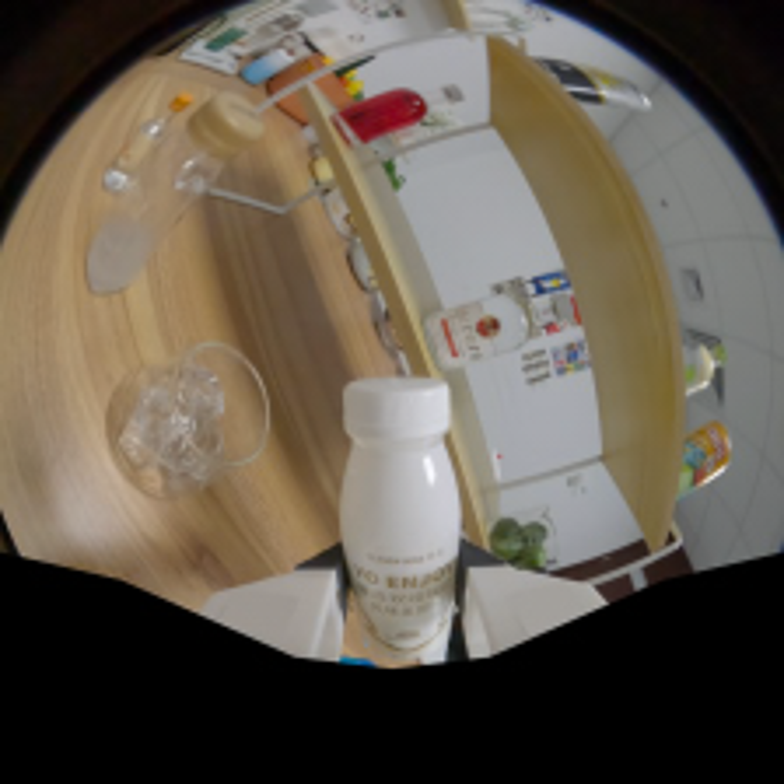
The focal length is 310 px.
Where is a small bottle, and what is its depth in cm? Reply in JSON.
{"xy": [495, 323], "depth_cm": 17.1}
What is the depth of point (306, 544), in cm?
25.3
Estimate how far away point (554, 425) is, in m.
1.963
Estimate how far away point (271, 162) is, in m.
0.355
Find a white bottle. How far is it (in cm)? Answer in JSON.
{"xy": [397, 498], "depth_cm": 8.8}
